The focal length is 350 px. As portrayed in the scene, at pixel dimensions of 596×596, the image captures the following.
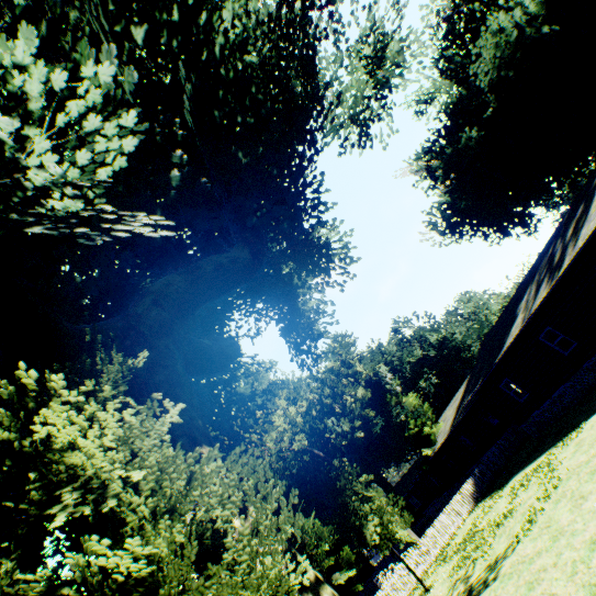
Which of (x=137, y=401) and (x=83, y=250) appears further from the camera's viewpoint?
(x=83, y=250)

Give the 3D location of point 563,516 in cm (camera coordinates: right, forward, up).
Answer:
(713, 897, -588)

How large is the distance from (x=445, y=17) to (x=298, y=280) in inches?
1244

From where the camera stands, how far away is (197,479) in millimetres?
4882

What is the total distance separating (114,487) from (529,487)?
55.2 ft

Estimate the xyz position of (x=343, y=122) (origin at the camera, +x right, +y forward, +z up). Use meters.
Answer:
(2.68, 21.40, 10.35)

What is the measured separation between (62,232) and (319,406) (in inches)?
1383

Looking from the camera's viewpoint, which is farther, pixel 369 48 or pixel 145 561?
pixel 369 48

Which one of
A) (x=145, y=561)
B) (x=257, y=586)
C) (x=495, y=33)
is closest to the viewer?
(x=145, y=561)

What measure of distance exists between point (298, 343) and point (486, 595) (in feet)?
57.7

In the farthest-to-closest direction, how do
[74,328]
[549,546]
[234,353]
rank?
[234,353] → [74,328] → [549,546]

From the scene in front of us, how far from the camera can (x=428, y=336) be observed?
51.8m

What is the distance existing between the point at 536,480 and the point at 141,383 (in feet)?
53.0

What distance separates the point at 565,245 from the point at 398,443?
32000 mm

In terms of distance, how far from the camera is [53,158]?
7.16 m

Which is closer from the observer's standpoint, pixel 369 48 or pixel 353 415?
pixel 369 48

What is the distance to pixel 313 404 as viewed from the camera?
40.2m

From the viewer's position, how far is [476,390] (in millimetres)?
23240

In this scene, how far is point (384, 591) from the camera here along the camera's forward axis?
1911cm

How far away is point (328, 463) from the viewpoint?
1576 inches

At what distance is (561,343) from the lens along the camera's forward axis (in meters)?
28.7

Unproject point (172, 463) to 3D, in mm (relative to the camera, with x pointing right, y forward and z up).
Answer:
(-1968, 5437, -2620)

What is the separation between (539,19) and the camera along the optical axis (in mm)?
23368
